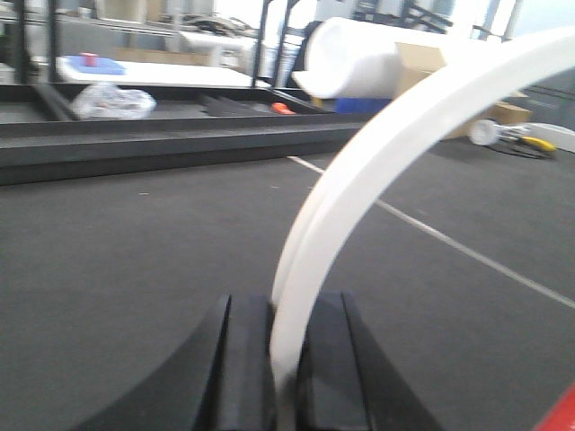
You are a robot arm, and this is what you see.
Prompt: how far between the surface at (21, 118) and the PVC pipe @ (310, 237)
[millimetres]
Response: About 1485 mm apart.

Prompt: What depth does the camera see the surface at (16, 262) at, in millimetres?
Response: 662 mm, roughly.

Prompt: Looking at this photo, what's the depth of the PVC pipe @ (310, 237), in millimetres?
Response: Depth: 102 mm.

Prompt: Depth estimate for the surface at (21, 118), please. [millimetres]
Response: About 1345 mm from the camera.

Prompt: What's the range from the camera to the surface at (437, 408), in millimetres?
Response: That's 529 mm.

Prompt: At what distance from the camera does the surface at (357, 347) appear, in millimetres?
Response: 95 mm from the camera.

